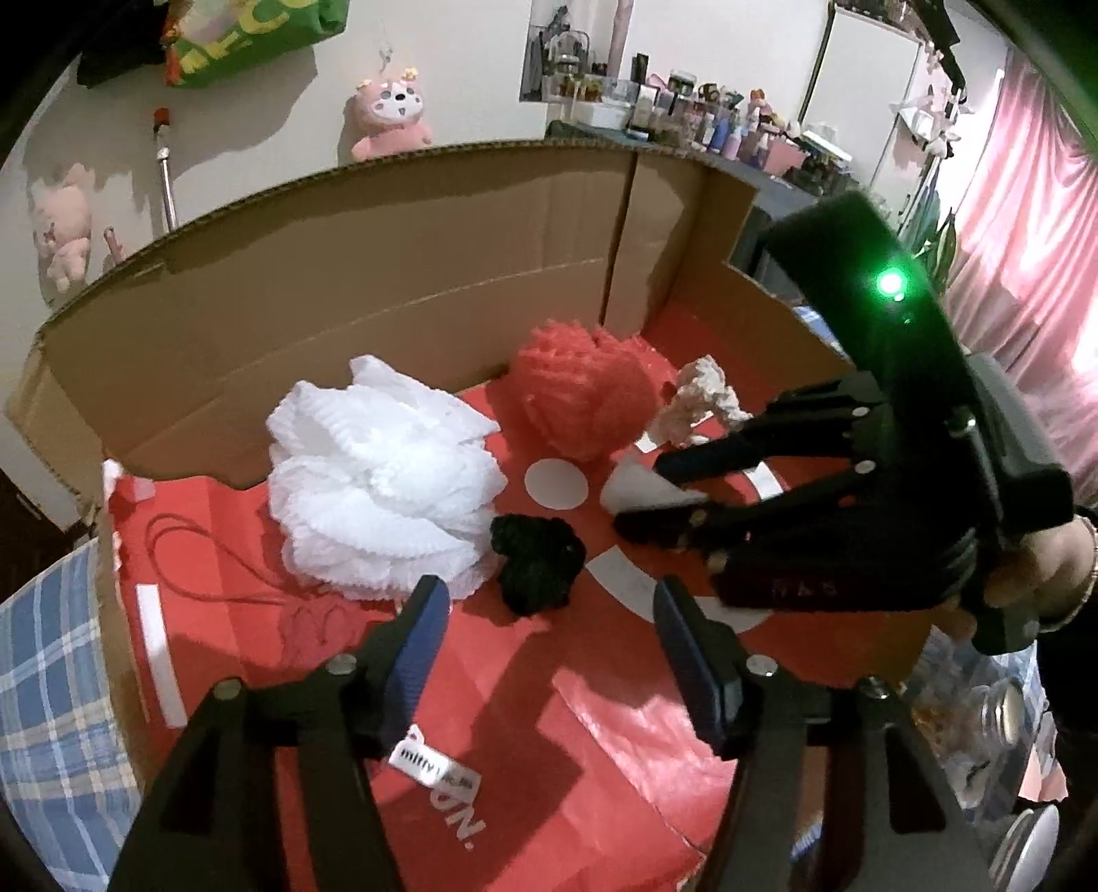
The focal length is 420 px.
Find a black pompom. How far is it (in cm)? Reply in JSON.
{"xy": [547, 556], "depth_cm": 15.0}
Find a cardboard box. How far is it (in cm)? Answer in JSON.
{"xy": [429, 261], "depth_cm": 16.1}
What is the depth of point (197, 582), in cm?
12.6
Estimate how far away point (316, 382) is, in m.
0.170
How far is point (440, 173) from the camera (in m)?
0.130
